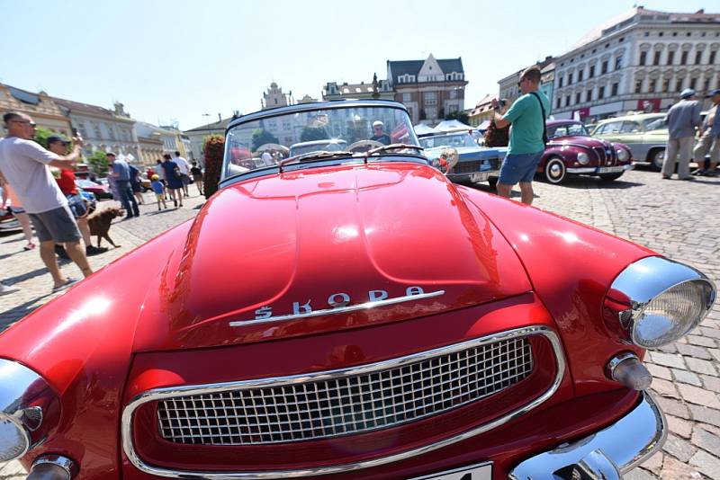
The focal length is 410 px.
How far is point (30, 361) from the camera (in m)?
0.96
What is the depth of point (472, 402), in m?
1.06
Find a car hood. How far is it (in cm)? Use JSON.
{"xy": [326, 256], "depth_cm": 108.2}
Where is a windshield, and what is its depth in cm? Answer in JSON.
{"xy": [313, 135], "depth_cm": 236.0}
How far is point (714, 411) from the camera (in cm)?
153.8
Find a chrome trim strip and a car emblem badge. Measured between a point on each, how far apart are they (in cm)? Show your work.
Chrome trim strip: at (339, 310), depth ≈ 97.1 cm
Car emblem badge: at (337, 305), depth ≈ 98.6 cm
Gap across the image ≈ 1.2 cm
Depth gap = 98.6 - 97.1 = 1.5 cm
Distance = sqrt(gap across the image^2 + depth gap^2) = sqrt(1.2^2 + 1.5^2) = 1.9 cm
